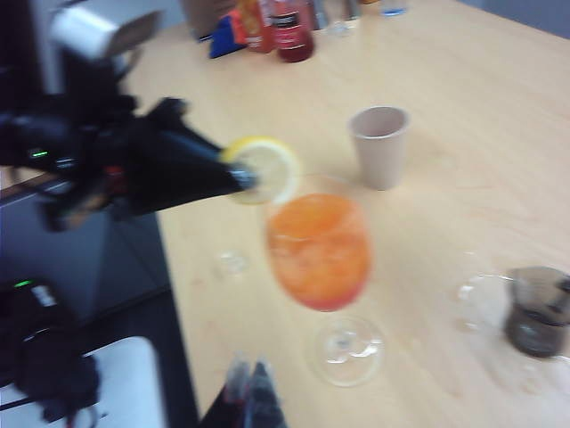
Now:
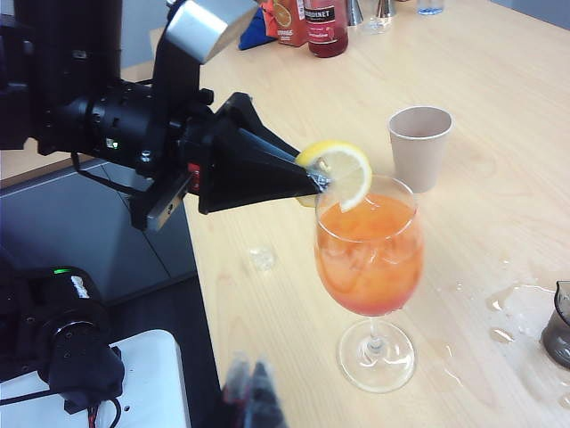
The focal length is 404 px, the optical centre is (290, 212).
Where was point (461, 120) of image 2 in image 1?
[425, 119]
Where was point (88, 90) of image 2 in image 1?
moved
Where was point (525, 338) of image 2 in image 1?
[489, 327]
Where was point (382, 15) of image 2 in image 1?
[347, 18]
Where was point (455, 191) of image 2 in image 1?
[420, 187]
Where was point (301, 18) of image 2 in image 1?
[267, 24]
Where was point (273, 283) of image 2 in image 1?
[245, 286]
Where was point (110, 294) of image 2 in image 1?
[97, 308]
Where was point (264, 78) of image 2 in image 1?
[235, 84]
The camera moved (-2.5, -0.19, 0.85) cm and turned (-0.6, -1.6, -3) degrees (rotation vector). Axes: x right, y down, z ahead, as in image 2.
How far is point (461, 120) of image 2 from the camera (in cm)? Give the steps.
Match in image 1: (425, 119)
Lens distortion: small
Corrected for the turn = (425, 119) rotated by (0.6, 1.6, 3) degrees = (443, 121)
Parallax in x = 443 - 461 = -18 px
Pixels from centre = 443 - 290 = 153 px
Depth = (focal length * move right - pixels from centre * move ahead) / parallax = (404 * (-2.5) - 153 * 0.85) / (-18) = (-1010 - 130.05) / (-18) = -1140.05 / (-18) = 63.3 cm
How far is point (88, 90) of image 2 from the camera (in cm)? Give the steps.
Match in image 1: it moved, so can't triangulate
Estimated depth ~ 25.0 cm
